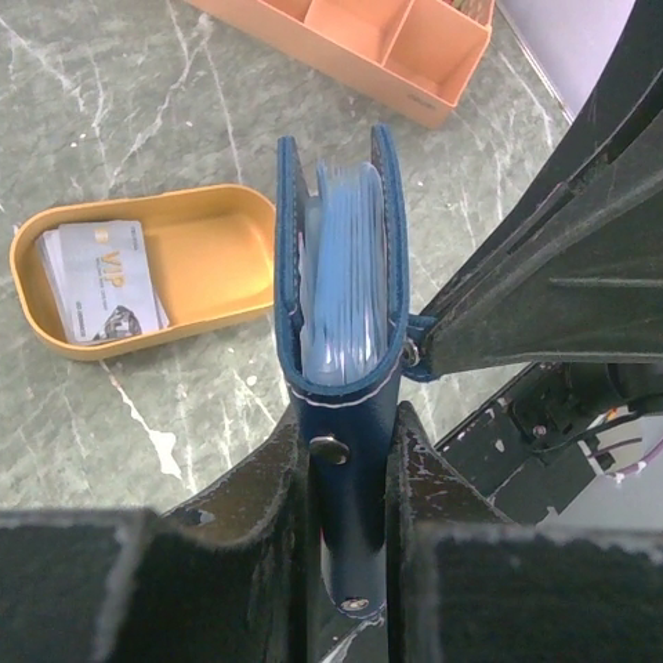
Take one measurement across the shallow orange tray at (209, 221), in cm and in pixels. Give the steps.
Physical size ~ 10.8 cm
Edge pixels: (137, 199), (156, 344)
Size in pixels = sqrt((156 - 137)**2 + (344 - 199)**2) = 146 px
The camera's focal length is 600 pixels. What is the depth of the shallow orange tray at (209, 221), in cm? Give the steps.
Distance = focal length * physical size / size in pixels = 600 * 10.8 / 146 = 44.4 cm
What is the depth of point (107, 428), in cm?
41.5
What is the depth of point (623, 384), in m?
0.54
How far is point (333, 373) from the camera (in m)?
0.09
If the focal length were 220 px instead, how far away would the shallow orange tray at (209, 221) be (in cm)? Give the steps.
Distance = focal length * physical size / size in pixels = 220 * 10.8 / 146 = 16.3 cm
